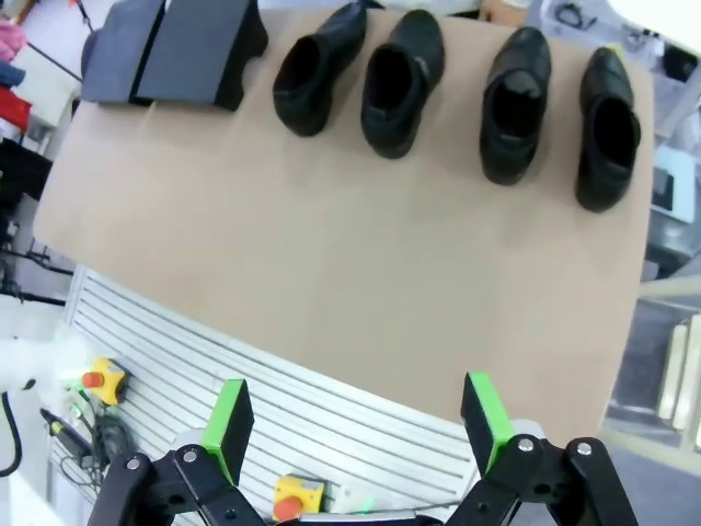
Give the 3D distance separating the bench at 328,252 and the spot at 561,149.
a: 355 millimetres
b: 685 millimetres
a
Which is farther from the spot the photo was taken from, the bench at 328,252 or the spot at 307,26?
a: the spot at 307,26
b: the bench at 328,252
a
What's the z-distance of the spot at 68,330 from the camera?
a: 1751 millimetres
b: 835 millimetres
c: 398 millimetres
b
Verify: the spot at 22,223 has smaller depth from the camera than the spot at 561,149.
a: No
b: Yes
a
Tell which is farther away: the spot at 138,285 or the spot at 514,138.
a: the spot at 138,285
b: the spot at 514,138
a
